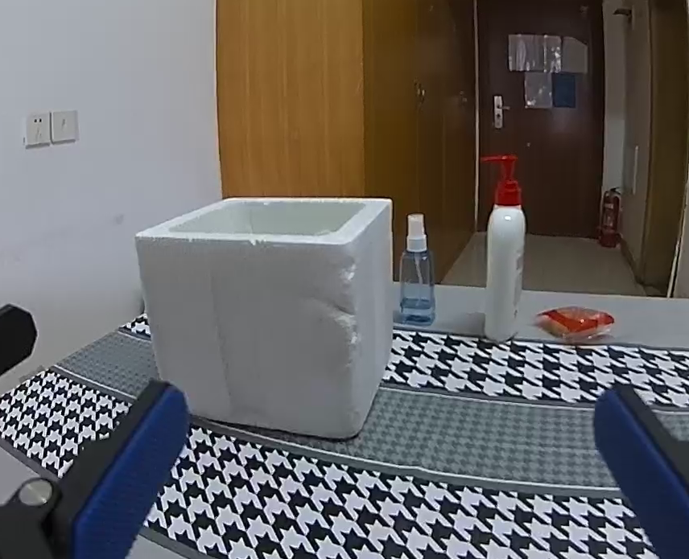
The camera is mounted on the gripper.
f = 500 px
Input: With the point at (x=104, y=248) as zero, what's the depth of the point at (x=289, y=98)?
A) 28.0 centimetres B) 47.8 centimetres
Output: A
Input: Depth reading at the point at (x=67, y=457)?
A) 64.5 centimetres B) 34.5 centimetres C) 18.5 centimetres D) 120.4 centimetres
Output: B
Input: Can you estimate how far the point at (x=332, y=381) is from the point at (x=233, y=518)?
A) 12.4 centimetres B) 4.2 centimetres C) 2.5 centimetres D) 7.2 centimetres
Output: A
Input: The point at (x=332, y=381) is how far from the camera?
A) 70.6 centimetres B) 36.0 centimetres
Output: B
